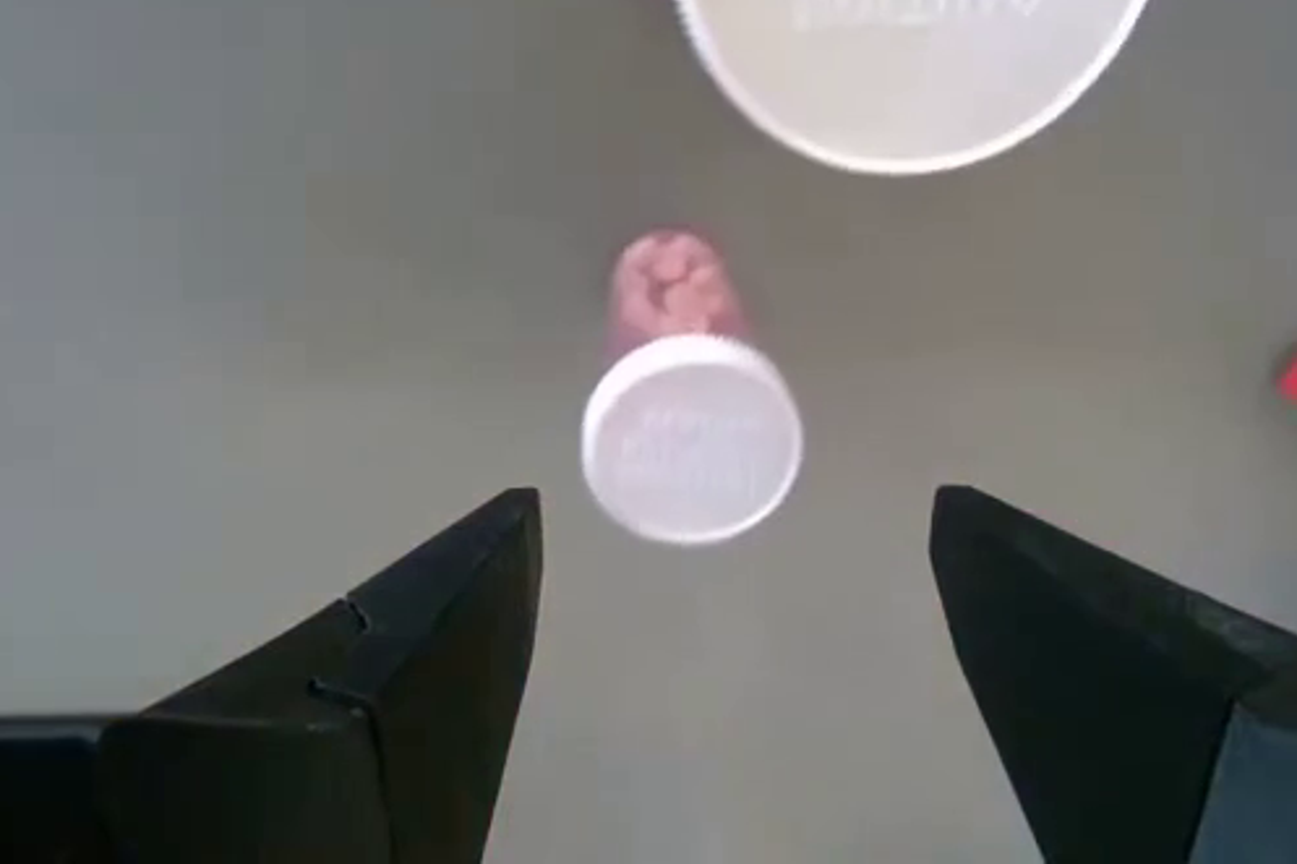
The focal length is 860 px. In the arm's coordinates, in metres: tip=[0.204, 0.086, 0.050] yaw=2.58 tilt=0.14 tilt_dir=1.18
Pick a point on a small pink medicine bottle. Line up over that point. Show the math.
Small pink medicine bottle: pixel (687, 429)
Spot straight below the gripper: (761, 540)
Error right in the image ≈ -0.009 m
Error up in the image ≈ 0.016 m
Image right, in the arm's axes = (cos(yaw), sin(yaw)) = (cos(2.58), sin(2.58)) = (-0.846, 0.533)
Image up, in the arm's axes = (-sin(yaw), cos(yaw)) = (-0.533, -0.846)
Move = error right · image right + error up · image up = -0.009 · (-0.846, 0.533) + 0.016 · (-0.533, -0.846) = (-0.001, -0.018) m
New position = tip + move = (0.204, 0.086) + (-0.001, -0.018) = (0.203, 0.068) m
Distance to move = √((-0.001)² + (-0.018)²) = 0.018 m
Lined up before moving (within 0.02 m)? 0.018 < 0.02, so yes
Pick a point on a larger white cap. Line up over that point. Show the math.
Larger white cap: pixel (917, 16)
Spot straight below the gripper: (761, 540)
Error right in the image ≈ 0.012 m
Error up in the image ≈ 0.062 m
Image right, in the arm's axes = (cos(yaw), sin(yaw)) = (cos(2.58), sin(2.58)) = (-0.846, 0.533)
Image up, in the arm's axes = (-sin(yaw), cos(yaw)) = (-0.533, -0.846)
Move = error right · image right + error up · image up = 0.012 · (-0.846, 0.533) + 0.062 · (-0.533, -0.846) = (-0.043, -0.046) m
New position = tip + move = (0.204, 0.086) + (-0.043, -0.046) = (0.161, 0.040) m
Distance to move = √((-0.043)² + (-0.046)²) = 0.063 m
Lined up before moving (within 0.02 m)? 0.063 ≥ 0.02, so no
